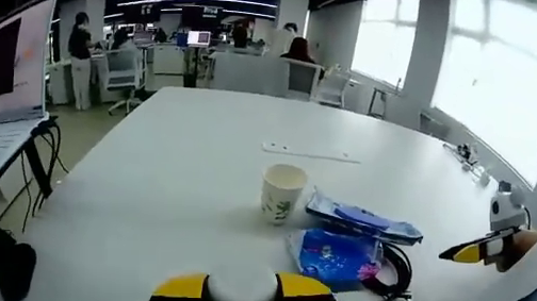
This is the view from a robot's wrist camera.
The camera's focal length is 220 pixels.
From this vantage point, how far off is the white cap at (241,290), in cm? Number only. 9.0
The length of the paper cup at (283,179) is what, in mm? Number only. 95
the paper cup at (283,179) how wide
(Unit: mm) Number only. 57
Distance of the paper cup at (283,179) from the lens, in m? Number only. 0.350
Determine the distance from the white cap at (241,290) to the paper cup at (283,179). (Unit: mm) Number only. 272
